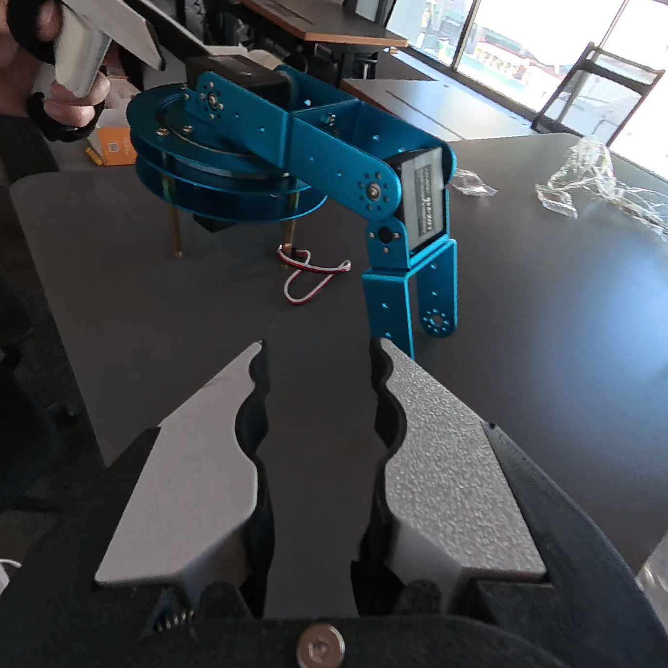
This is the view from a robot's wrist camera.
Q: Is the point at (555, 221) more remote from the camera than the point at (444, 651)? True or false?
A: true
Q: Does the point at (72, 230) sit beyond the 0.4 m mark from the camera? True or false?
A: false
Q: does the point at (490, 385) sit closer to the lens than the point at (7, 437) does
True or false?
A: true
Q: Along the viewing direction, how far away is the point at (417, 570) in meters?
A: 0.065 m
